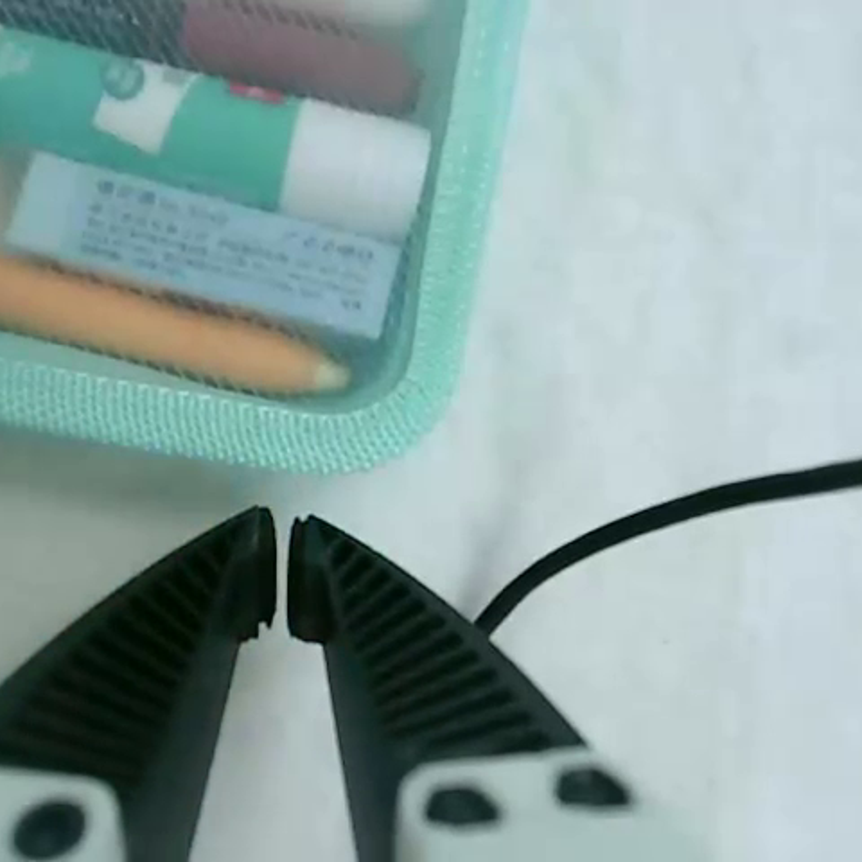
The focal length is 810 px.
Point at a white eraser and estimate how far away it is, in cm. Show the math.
Position in the image: (209, 241)
Edge pixels: (20, 201), (388, 295)
Span in pixels = √((388 - 20)² + (295 - 201)²) = 380 px
Physical span ≈ 7.6 cm
Distance from the camera = focal length × physical span / span in pixels = 810 × 7.6 / 380 = 16.2 cm
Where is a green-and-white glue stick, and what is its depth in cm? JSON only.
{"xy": [173, 117], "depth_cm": 15.9}
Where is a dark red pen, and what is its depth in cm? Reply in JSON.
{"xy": [299, 52], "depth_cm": 17.3}
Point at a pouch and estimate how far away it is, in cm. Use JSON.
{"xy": [101, 387], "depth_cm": 14.2}
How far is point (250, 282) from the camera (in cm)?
16.4
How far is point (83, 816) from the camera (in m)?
0.073
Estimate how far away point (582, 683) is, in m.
0.185
